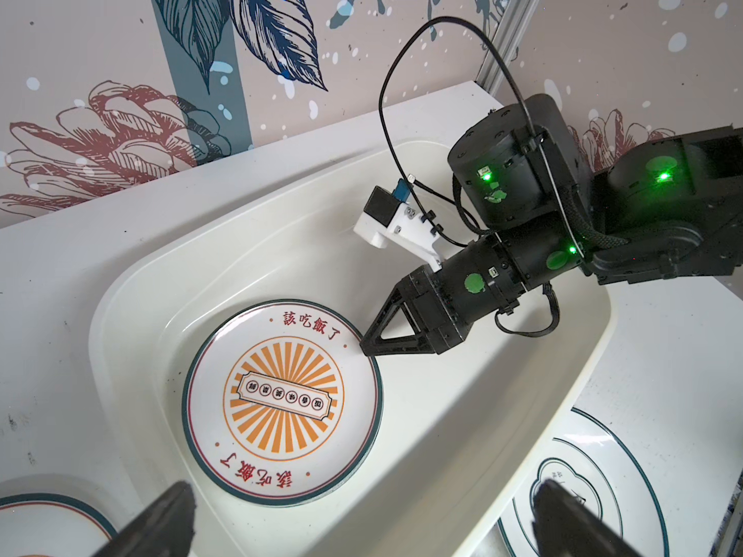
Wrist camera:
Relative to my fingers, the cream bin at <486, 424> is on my right.
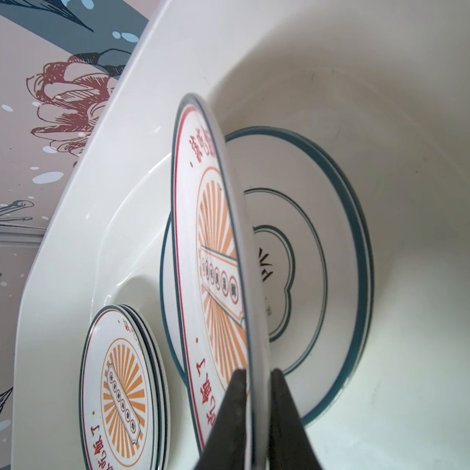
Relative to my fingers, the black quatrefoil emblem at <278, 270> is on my right.
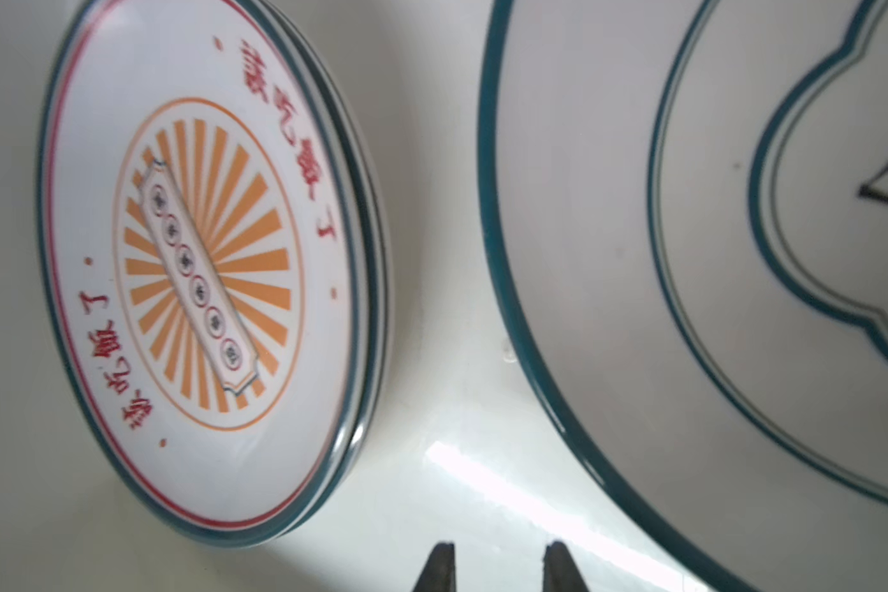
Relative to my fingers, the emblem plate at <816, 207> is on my right.
